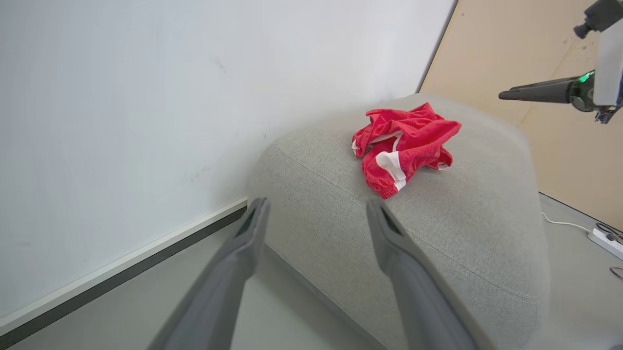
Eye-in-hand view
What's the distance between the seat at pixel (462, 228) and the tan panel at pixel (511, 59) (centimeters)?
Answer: 131.1
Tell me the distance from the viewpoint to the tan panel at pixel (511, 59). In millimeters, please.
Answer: 1140
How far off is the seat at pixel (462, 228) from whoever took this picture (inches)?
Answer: 13.9
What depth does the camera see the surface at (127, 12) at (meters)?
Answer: 0.304
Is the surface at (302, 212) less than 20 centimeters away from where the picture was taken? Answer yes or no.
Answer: No
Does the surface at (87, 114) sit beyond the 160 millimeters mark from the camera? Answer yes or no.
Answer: Yes
